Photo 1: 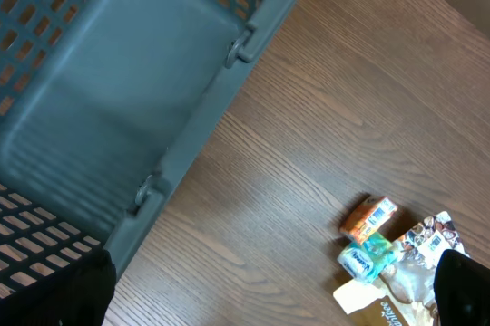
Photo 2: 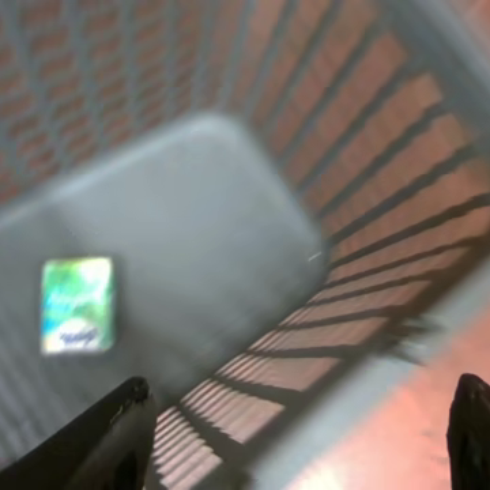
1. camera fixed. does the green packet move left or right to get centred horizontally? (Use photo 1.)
left
